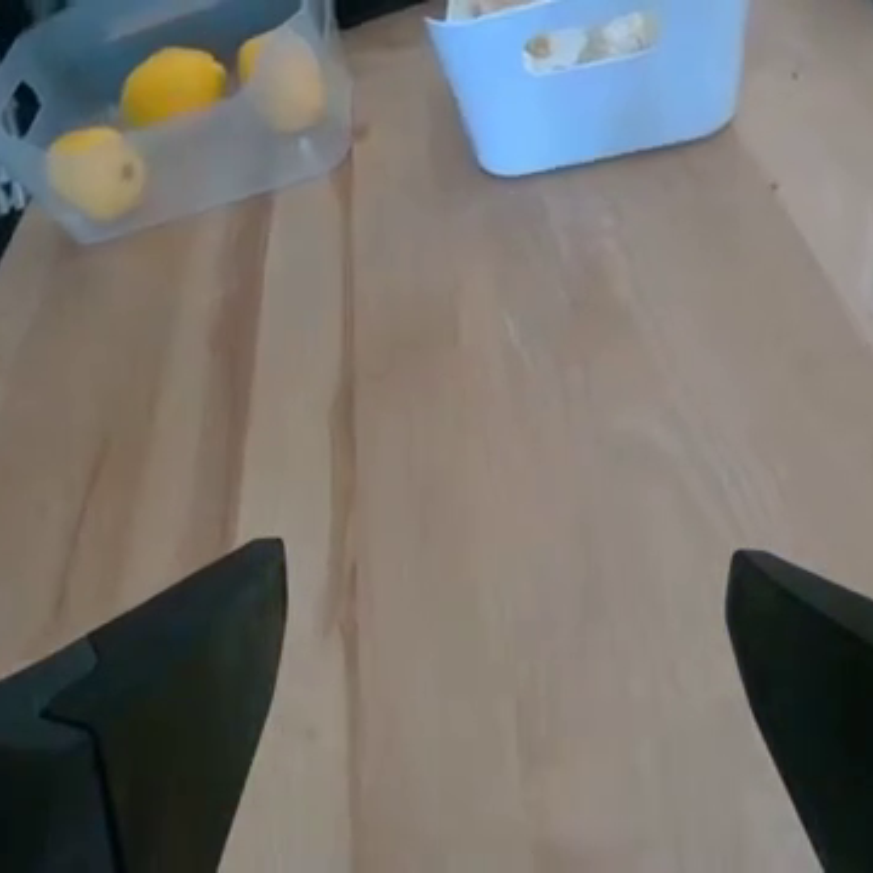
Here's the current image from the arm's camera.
how far to strafe and how far to raise or lower to aim at the basket at <214, 153>
Left 0.136 m; up 0.052 m.
Along the direction of approach, how far does the yellow lemon at <178, 81> lie ahead of the tips?
Approx. 0.387 m.
The yellow lemon at <178, 81>: left or right of the hand?
Left.
tcp to the basket at <214, 153> along the approach axis, how far
Approx. 0.357 m.
